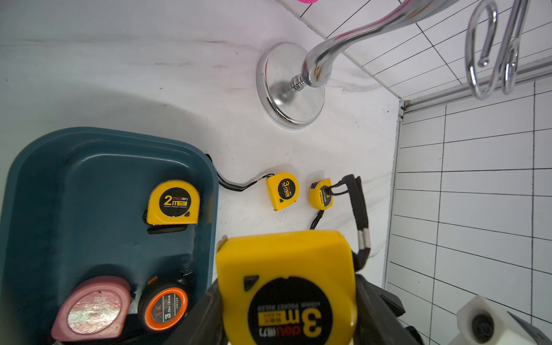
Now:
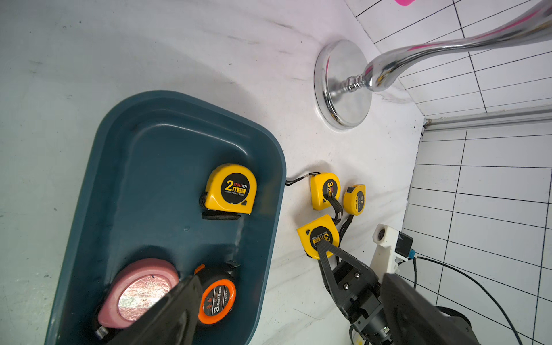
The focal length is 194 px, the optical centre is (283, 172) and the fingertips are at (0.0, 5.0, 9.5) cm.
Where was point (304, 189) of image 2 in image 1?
[261, 192]
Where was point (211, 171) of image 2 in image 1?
[152, 189]
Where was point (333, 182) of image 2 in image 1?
[289, 181]
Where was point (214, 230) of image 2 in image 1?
[166, 243]
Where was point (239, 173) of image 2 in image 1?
[177, 187]
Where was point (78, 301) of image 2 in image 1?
[26, 321]
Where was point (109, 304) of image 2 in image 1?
[59, 320]
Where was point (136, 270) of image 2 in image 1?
[83, 288]
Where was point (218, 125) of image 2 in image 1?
[154, 147]
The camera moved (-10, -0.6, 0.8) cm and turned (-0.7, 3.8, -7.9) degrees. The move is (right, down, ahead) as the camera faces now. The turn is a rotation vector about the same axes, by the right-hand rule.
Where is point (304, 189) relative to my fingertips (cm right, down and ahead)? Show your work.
Match in image 1: (261, 192)
Lens distortion: small
Corrected for the turn = (261, 192) rotated by (0.7, -3.8, 7.9) degrees = (246, 186)
Shift in x = 246 - 304 = -58 px
Pixels from centre = 246 - 283 = -37 px
Depth = (focal length * move right - pixels from centre * move ahead) / shift = (194 * (-10) - (-37) * 0.8) / (-58) = (-1940 - (-29.6)) / (-58) = -1910.4 / (-58) = 32.9 cm
Right of the camera ≈ 3.5 cm
Down from the camera ≈ 2.7 cm
From the fingertips = (right, down, depth) - fingertips = (3.5, 2.7, 32.9) - (0.0, 5.0, 9.5) = (3.5, -2.3, 23.4) cm
If I closed now, would that point be between the fingertips? no
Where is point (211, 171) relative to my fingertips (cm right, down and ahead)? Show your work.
Match in image 1: (152, 189)
Lens distortion: small
Corrected for the turn = (152, 189) rotated by (0.7, -3.8, 7.9) degrees = (131, 167)
Shift in x = 131 - 211 = -80 px
Pixels from centre = 131 - 283 = -152 px
Depth = (focal length * move right - pixels from centre * move ahead) / shift = (194 * (-10) - (-152) * 0.8) / (-80) = (-1940 - (-121.6)) / (-80) = -1818.4 / (-80) = 22.7 cm
Right of the camera = (x - centre x) * depth / focal length = (211 - 283) * 22.7 / 194 = -8.4 cm
Down from the camera = (y - centre y) * depth / focal length = (171 - 172) * 22.7 / 194 = -0.1 cm
From the fingertips = (right, down, depth) - fingertips = (-8.4, -0.1, 22.7) - (0.0, 5.0, 9.5) = (-8.4, -5.1, 13.2) cm
If I closed now, would that point be between the fingertips? no
